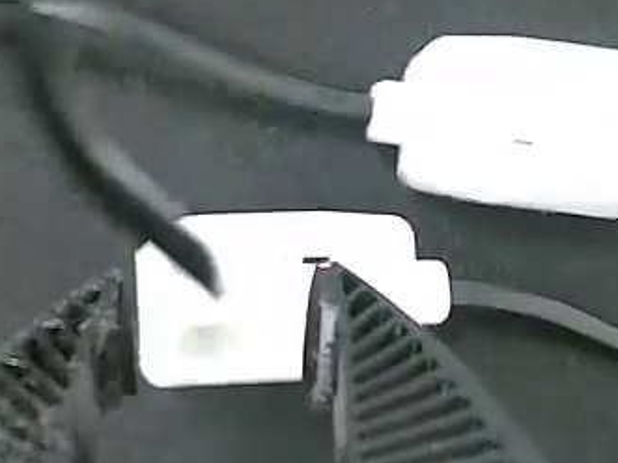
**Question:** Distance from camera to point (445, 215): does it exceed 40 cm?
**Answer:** no

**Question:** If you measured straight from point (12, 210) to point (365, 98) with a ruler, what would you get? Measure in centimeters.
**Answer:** around 7.4 cm

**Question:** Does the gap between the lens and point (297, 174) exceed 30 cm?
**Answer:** no

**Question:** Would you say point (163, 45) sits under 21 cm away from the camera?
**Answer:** yes

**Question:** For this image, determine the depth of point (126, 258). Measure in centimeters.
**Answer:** around 16.3 cm

